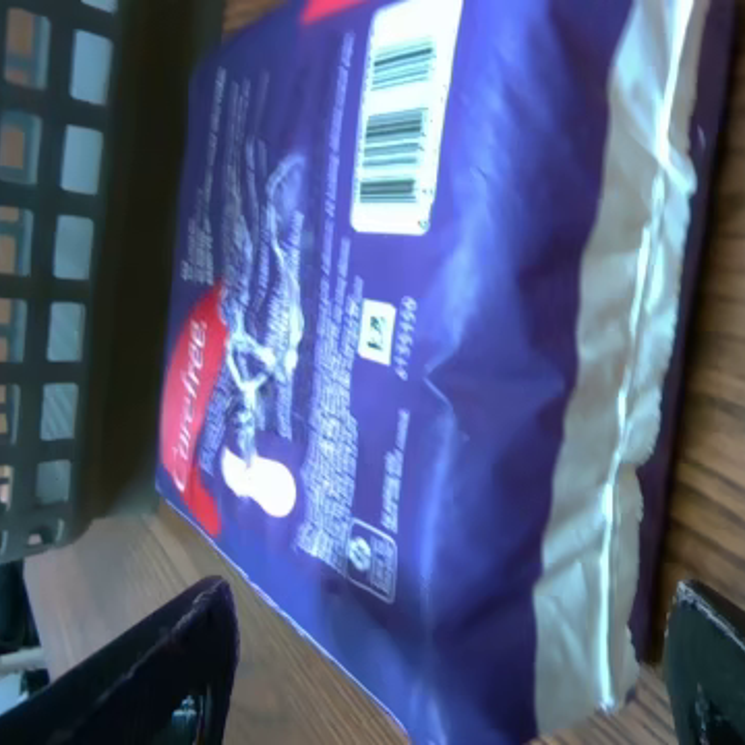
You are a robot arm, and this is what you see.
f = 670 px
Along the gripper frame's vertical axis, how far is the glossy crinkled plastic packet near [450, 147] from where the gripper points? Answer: up by 0.061m
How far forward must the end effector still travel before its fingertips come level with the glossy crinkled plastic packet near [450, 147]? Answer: 0.024m
